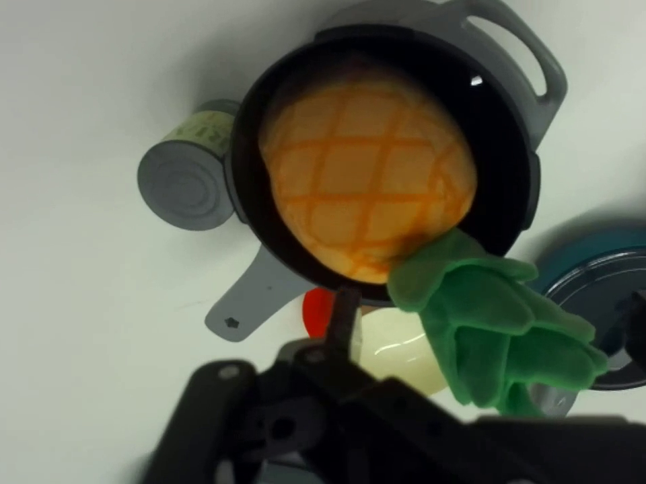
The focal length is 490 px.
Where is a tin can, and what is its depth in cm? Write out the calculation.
Location: (186, 181)
Edges: (184, 229), (189, 117)
Span in the image = √((189 − 184)² + (229 − 117)²) = 112 px
Actual span ≈ 5.1 cm
Depth = focal length × actual span ÷ span in the image = 490 × 5.1 ÷ 112 = 22.3 cm
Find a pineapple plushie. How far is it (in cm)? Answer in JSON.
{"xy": [367, 169], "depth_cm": 16.7}
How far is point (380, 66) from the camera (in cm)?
18.0
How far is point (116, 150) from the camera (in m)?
0.27
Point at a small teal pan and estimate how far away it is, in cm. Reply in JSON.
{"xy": [595, 253], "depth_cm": 26.6}
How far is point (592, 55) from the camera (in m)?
0.24
